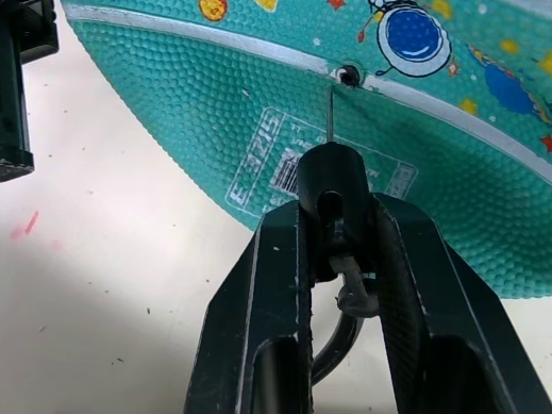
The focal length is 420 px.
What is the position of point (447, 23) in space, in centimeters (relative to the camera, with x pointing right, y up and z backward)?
(3.0, 3.2, -6.9)

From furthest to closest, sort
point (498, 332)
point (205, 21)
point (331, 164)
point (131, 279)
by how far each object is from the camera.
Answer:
point (131, 279) → point (205, 21) → point (331, 164) → point (498, 332)

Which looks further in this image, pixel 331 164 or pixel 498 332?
pixel 331 164

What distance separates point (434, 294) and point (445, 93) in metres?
0.059

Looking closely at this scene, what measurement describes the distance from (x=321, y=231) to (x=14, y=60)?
9.3cm

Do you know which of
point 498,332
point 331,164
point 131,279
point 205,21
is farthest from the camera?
point 131,279

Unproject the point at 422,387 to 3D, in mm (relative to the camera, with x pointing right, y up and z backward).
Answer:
(23, -28, -65)

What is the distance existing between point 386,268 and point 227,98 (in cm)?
7.1

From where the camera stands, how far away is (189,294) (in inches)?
8.22

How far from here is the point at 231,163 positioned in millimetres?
130

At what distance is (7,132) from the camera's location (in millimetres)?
104

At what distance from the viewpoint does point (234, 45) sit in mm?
120

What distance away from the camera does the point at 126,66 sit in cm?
12.3

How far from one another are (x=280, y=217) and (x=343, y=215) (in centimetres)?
1.3

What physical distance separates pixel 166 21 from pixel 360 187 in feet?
0.243

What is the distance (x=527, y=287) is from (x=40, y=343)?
0.238 metres

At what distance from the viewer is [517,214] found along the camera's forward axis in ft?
0.326

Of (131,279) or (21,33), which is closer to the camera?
(21,33)

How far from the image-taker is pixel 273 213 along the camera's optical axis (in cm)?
9.2

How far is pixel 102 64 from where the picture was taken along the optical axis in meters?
0.125

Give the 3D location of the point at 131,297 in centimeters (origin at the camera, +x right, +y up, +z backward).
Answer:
(-7.4, -4.6, -21.9)

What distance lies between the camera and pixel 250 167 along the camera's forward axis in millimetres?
129

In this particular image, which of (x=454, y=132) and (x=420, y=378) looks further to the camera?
(x=454, y=132)
